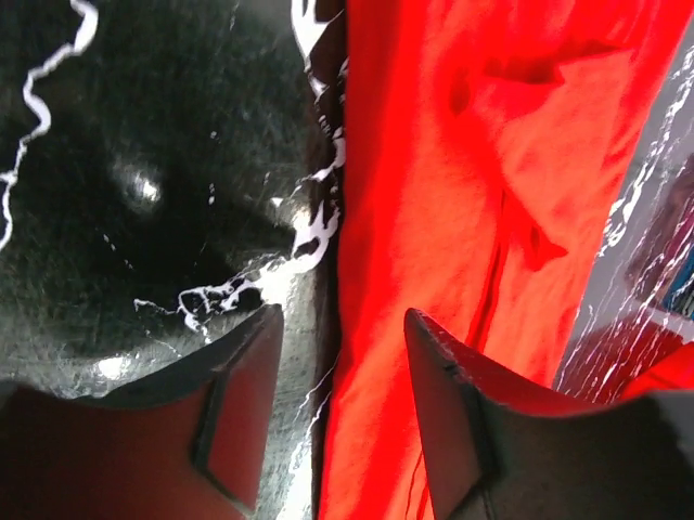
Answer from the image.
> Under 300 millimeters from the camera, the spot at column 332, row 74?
yes
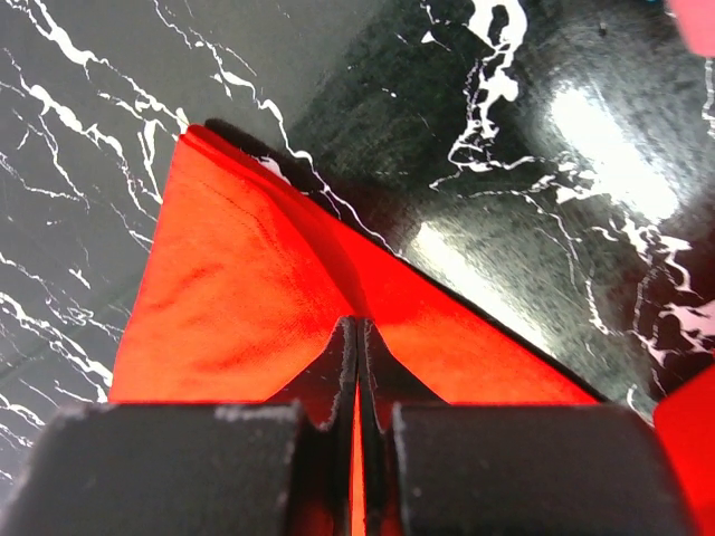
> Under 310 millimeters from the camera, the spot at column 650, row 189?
yes
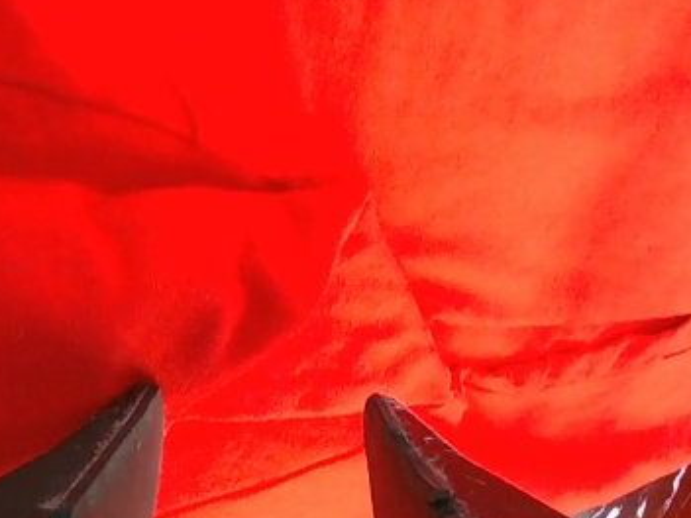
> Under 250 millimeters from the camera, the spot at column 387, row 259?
yes
